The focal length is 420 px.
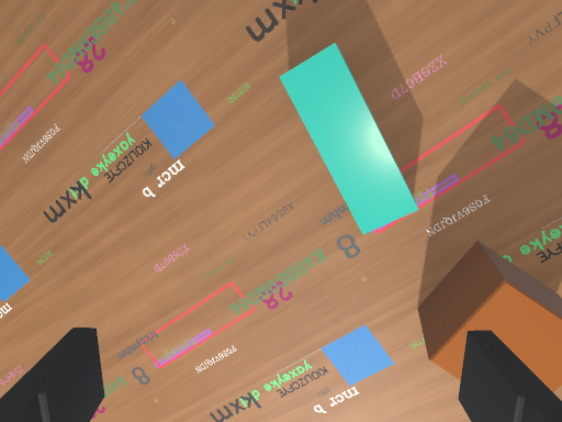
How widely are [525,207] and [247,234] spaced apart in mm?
147

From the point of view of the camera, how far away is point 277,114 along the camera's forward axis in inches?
8.84

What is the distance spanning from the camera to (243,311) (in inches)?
10.31

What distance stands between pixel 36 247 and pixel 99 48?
13.7 cm

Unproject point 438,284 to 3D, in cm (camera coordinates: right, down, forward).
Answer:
(8.6, 4.0, 23.1)

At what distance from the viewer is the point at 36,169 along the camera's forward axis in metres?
0.26

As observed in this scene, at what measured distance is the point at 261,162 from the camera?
9.18 inches

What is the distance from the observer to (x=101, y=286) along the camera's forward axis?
10.95 inches

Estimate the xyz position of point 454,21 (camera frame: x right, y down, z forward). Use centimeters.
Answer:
(8.1, -8.8, 19.6)

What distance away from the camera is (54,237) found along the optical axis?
275 millimetres

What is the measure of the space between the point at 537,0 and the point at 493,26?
0.02 metres

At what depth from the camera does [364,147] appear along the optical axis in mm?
195

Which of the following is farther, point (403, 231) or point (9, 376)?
point (9, 376)

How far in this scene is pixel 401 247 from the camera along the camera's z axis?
231 millimetres

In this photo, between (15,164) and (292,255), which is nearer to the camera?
(292,255)

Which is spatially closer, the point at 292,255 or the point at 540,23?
the point at 540,23
